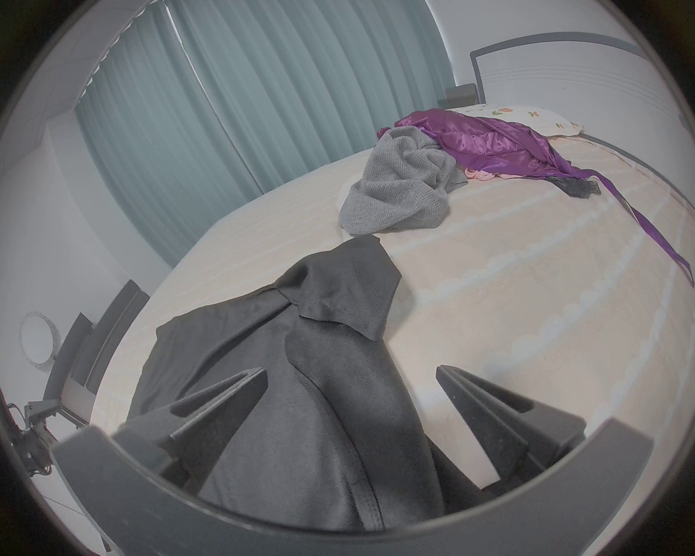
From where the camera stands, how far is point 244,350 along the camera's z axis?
0.193 meters

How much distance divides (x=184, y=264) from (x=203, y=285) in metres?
0.516

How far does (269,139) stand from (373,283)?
4.996ft

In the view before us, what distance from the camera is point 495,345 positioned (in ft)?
0.355

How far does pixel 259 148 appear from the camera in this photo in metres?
1.145

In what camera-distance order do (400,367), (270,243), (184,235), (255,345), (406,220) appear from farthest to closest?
(184,235) > (270,243) > (406,220) > (255,345) > (400,367)

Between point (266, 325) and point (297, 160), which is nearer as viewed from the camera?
point (266, 325)

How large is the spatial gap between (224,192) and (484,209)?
5.818 ft

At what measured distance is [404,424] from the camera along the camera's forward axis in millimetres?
88

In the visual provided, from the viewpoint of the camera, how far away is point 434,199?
20.3 cm

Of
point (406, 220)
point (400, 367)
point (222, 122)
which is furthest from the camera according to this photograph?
point (222, 122)

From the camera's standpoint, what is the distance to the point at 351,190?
0.928 ft

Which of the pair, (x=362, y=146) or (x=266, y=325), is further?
(x=362, y=146)

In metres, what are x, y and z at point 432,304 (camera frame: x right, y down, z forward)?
(0.073, 0.023, 0.153)

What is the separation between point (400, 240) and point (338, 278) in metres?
0.123

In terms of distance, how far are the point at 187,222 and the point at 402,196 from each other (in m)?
2.102

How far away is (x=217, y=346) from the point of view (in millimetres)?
201

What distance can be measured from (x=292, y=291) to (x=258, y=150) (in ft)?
4.881

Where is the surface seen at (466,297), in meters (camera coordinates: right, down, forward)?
(0.102, 0.016, 0.144)

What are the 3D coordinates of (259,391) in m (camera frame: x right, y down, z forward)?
(-0.043, 0.056, 0.079)

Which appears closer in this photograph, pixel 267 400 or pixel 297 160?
pixel 267 400

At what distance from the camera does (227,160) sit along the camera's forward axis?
3.810 ft

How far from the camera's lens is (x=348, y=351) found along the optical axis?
0.420 ft
